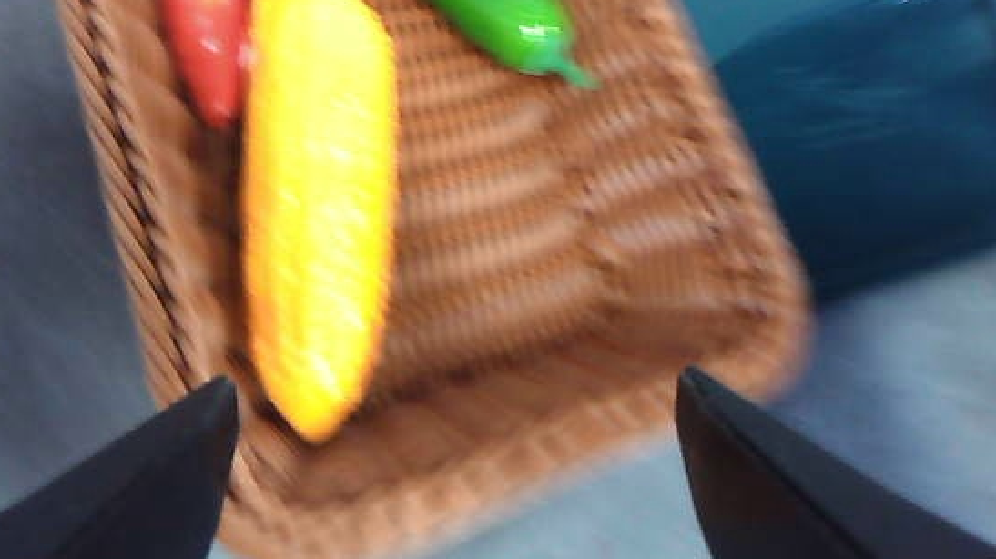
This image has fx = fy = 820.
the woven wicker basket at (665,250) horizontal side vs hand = right
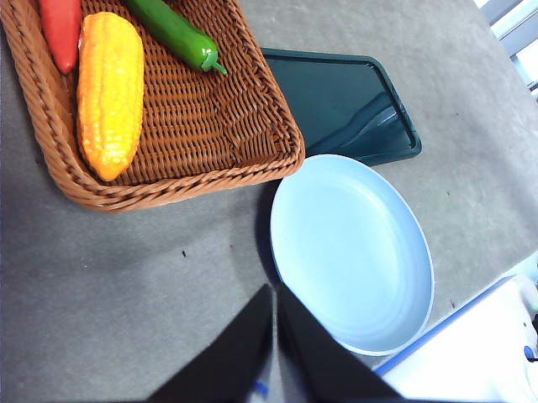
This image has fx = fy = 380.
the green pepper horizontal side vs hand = left
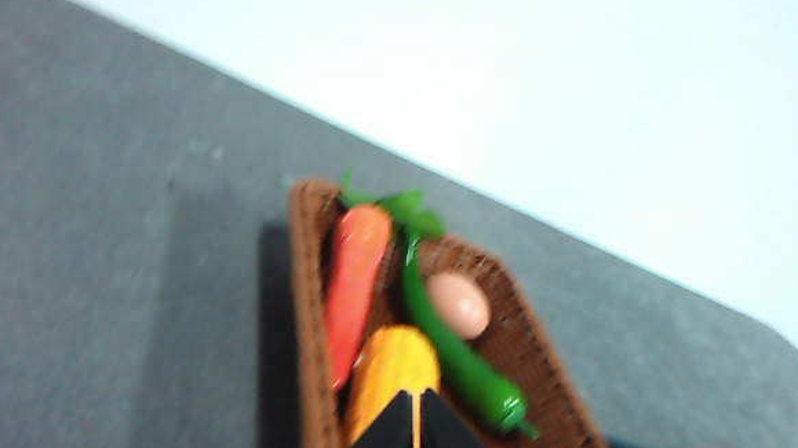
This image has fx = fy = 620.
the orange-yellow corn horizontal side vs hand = left
